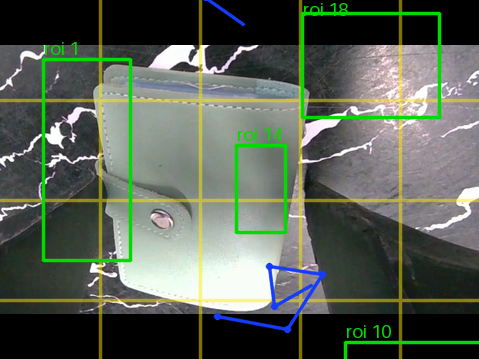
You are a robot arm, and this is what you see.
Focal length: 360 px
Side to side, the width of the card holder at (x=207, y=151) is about 7.2 cm.
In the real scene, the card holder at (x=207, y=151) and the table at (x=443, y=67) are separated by 8.5 cm, point to point.
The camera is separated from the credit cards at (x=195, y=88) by 12.2 cm.
